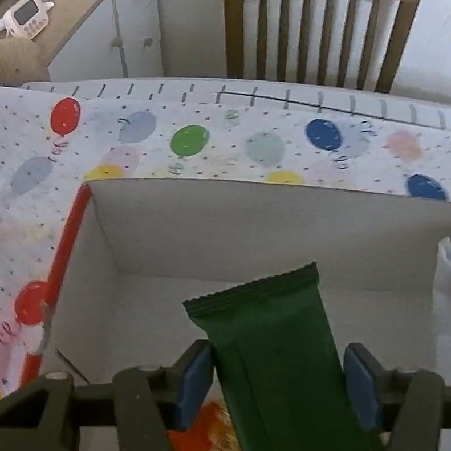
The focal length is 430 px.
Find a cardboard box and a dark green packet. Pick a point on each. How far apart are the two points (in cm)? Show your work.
Cardboard box: pixel (142, 247), depth ≈ 29.4 cm
Dark green packet: pixel (269, 332), depth ≈ 14.9 cm
Offset in the image plane ≈ 10.0 cm
Depth offset = 29.4 − 14.9 = 14.5 cm
Straight-line distance = √(offset in the image plane² + depth offset²) = √(10.0² + 14.5²) = 17.6 cm
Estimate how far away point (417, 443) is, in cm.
6.7
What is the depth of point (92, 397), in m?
0.09
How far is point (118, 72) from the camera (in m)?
0.76
